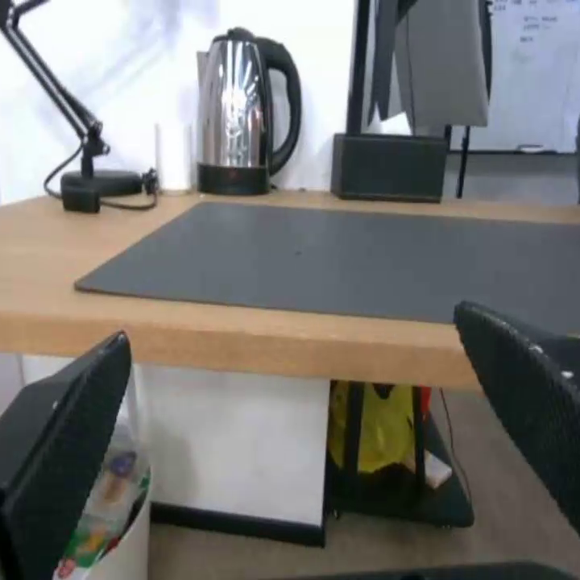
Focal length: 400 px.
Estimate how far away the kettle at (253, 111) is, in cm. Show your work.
Real size: about 20.3 cm
Endpoints: (198, 110), (301, 112)
Apparent size = sqrt((301 - 198)^2 + (112 - 110)^2) = 103 px
Depth = focal length * real size / apparent size = 400 * 20.3 / 103 = 78.8 cm
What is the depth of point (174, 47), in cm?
85.1
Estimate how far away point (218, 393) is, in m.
1.104
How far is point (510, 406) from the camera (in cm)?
9.7
